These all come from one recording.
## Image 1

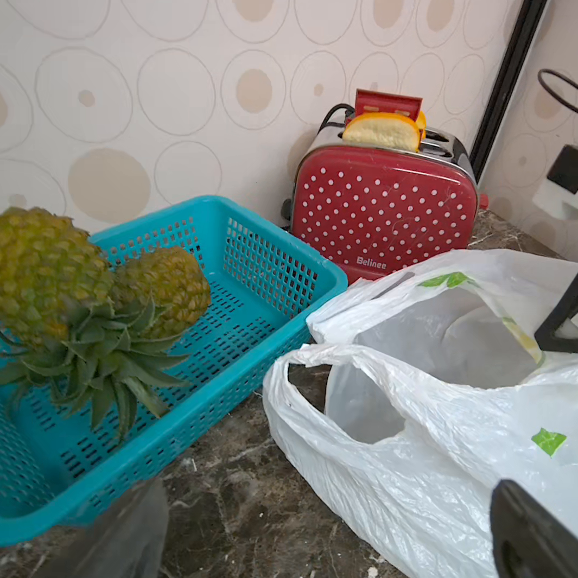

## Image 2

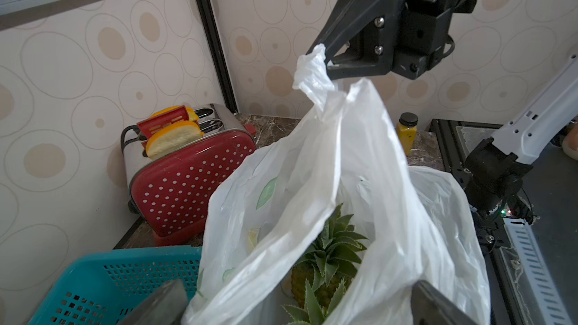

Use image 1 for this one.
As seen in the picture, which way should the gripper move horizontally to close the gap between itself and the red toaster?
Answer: Right.
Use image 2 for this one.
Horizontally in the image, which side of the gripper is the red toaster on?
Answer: Left.
